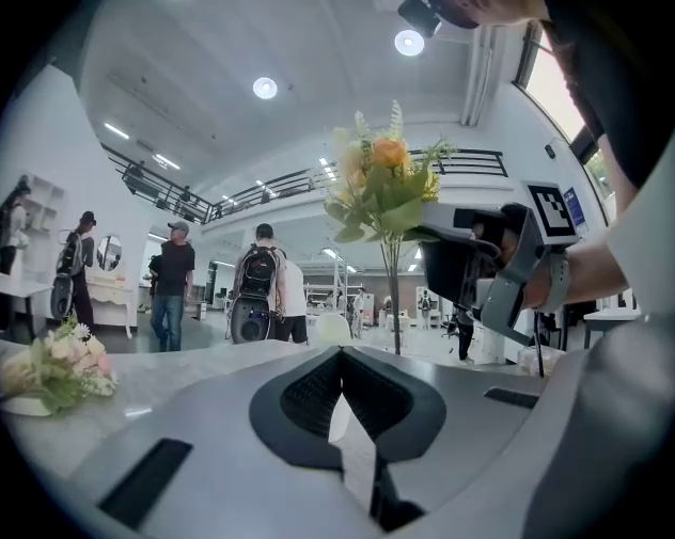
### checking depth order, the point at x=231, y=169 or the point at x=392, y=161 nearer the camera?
point at x=392, y=161

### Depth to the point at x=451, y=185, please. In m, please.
2.03

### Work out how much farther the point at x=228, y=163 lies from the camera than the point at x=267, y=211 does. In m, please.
0.88

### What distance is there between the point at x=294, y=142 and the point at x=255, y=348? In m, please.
4.84

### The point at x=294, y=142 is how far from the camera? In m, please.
3.58

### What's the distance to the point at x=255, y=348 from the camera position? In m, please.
0.61

